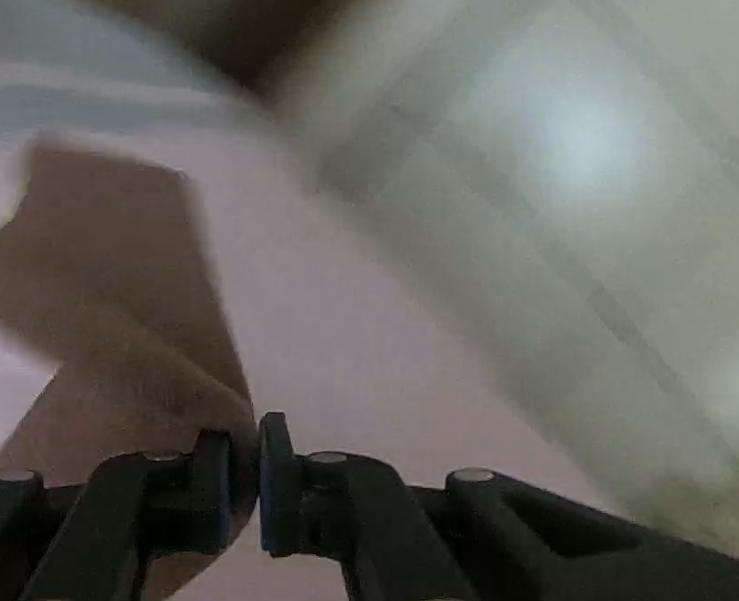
distance from the point at (718, 295) to the pale doorway @ (577, 120) (meters)?
Answer:
0.67 meters.
The pale doorway @ (577, 120) — depth (meters)?
Answer:
1.79 meters.
what's the gap in depth from the point at (19, 526) to the point at (490, 326)
[meters]
Answer:
1.90 meters.
Roughly how much farther back than the point at (293, 311) is the point at (718, 295) (meters)?
Answer:
1.08 meters.
From the camera's point of view, which is nearer: the point at (398, 292) or the point at (519, 243)?
Answer:
The point at (398, 292).
From the viewpoint of this shot, is the point at (514, 128) under 4 meters away? Write 1 for yes and 0 for no.
Answer:
1
